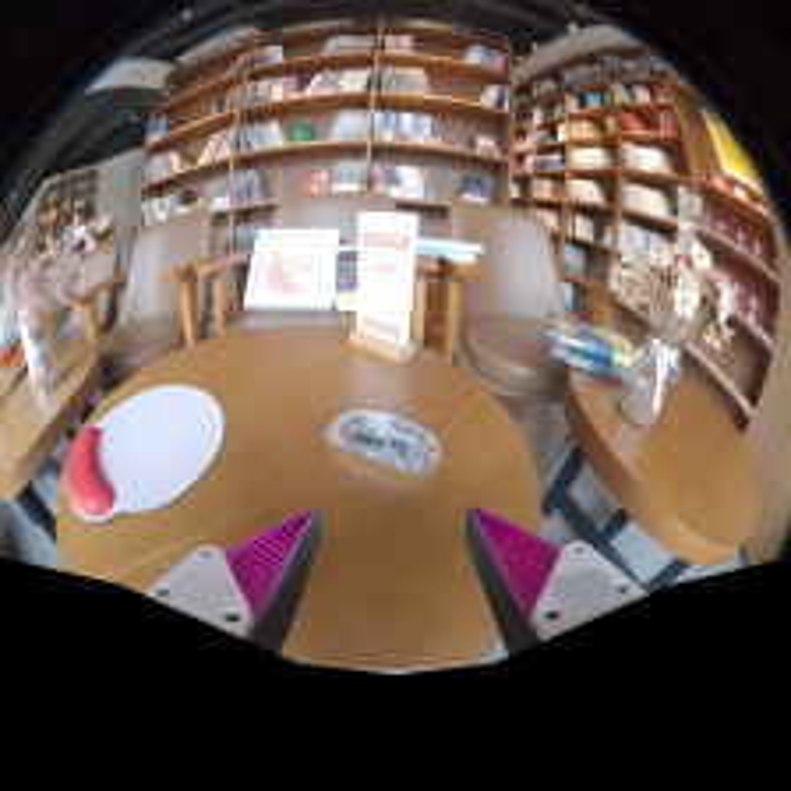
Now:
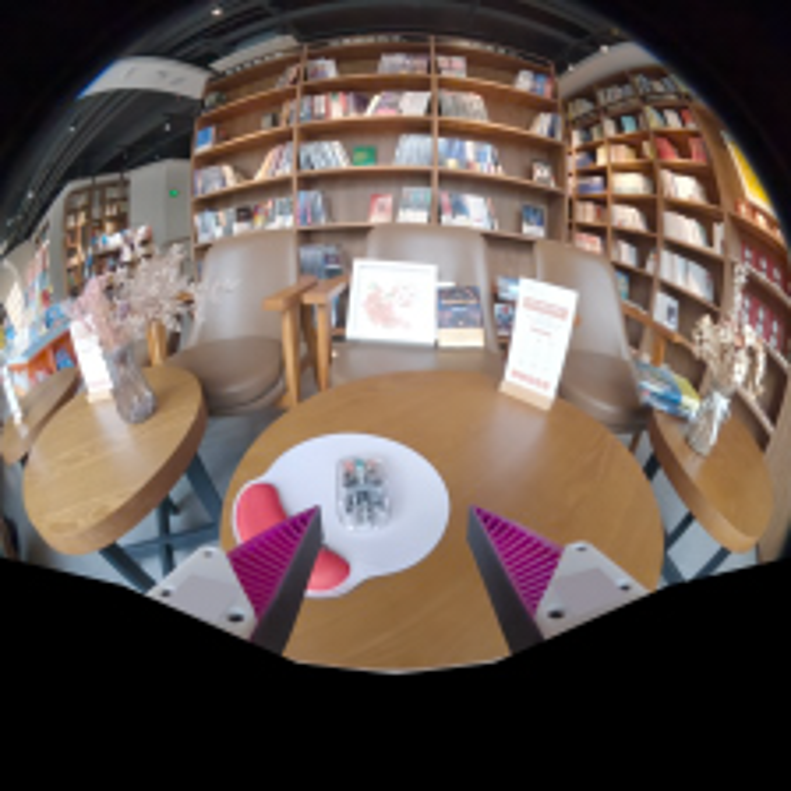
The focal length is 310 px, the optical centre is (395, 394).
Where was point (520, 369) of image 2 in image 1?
[369, 315]
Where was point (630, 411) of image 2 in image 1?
[550, 375]
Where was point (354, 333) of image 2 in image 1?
[253, 302]
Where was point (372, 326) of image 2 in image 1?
[271, 294]
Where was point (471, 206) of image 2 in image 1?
[406, 177]
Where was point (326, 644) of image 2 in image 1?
[89, 562]
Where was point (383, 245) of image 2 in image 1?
[289, 214]
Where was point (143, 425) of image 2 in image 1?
[52, 392]
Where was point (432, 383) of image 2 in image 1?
[280, 337]
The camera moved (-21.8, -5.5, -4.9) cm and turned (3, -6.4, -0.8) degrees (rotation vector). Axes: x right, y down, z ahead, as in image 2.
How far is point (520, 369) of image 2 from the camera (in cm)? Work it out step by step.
Match in image 1: (369, 315)
Lens distortion: too large to triangulate
Depth by eye ≈ 54.8 cm
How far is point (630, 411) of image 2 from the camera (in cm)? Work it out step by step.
Match in image 1: (550, 375)
Lens distortion: too large to triangulate
Depth by eye ≈ 71.2 cm
